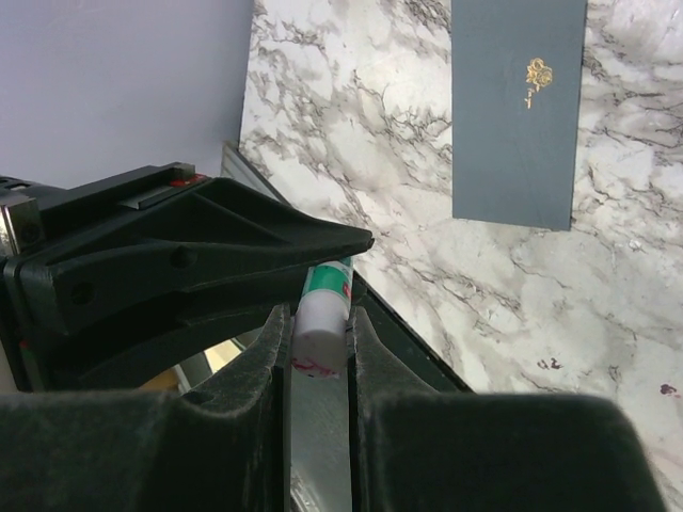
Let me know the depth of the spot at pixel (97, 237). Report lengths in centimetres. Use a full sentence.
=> The spot at pixel (97, 237) lies at roughly 13.4 centimetres from the camera.
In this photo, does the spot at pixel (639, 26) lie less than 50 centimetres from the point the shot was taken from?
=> yes
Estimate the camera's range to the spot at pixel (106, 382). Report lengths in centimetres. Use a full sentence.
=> The z-distance from the camera to the spot at pixel (106, 382) is 14.1 centimetres.
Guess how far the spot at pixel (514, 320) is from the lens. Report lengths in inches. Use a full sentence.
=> The distance from the camera to the spot at pixel (514, 320) is 14.9 inches.
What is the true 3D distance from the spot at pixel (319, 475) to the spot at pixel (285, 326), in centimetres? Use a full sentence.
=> The real-world distance between the spot at pixel (319, 475) and the spot at pixel (285, 326) is approximately 74.2 centimetres.
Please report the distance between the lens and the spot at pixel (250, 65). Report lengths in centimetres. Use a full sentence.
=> In camera coordinates, the spot at pixel (250, 65) has a depth of 64.3 centimetres.
